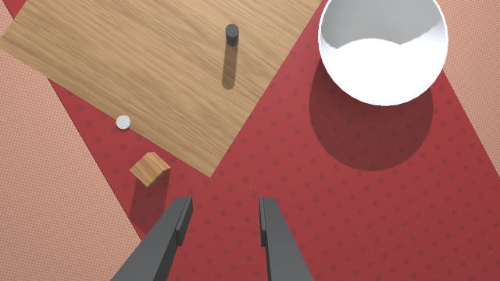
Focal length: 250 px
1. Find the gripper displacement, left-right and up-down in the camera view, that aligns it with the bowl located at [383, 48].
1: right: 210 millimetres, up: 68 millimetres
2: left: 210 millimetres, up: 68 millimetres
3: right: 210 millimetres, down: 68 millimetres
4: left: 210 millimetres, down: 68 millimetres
1
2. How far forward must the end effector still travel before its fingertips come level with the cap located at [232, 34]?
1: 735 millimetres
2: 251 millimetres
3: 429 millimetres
2
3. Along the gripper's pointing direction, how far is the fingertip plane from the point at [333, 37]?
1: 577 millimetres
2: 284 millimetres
2
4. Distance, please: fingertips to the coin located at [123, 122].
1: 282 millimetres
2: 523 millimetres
1
